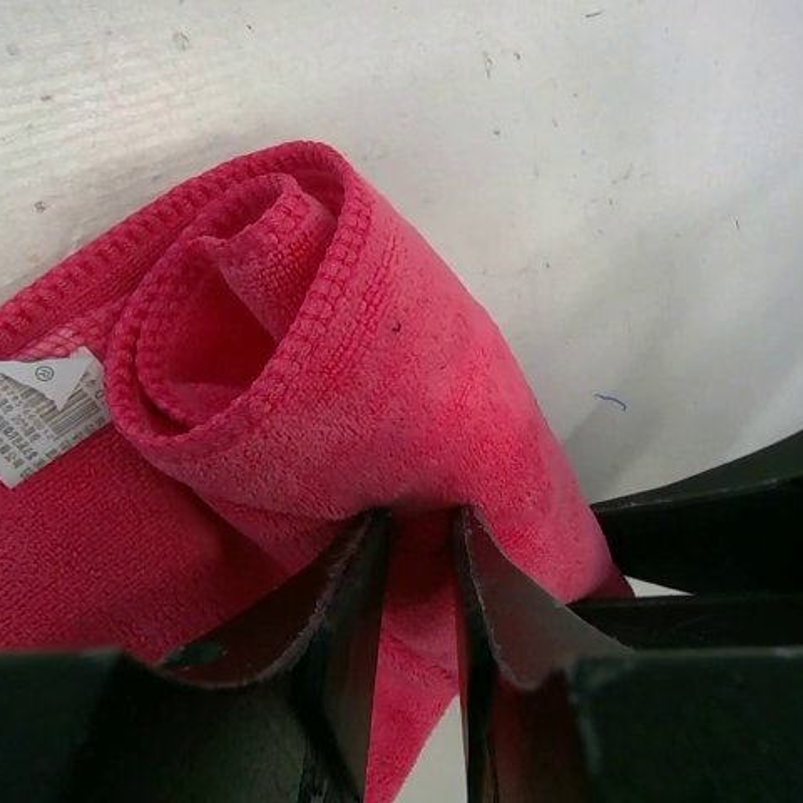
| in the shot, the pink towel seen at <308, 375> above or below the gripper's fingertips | Above |
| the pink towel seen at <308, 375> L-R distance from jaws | Left: 0.6in |
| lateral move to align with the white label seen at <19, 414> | Left: 2.8in |
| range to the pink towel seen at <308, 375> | 4.3in |
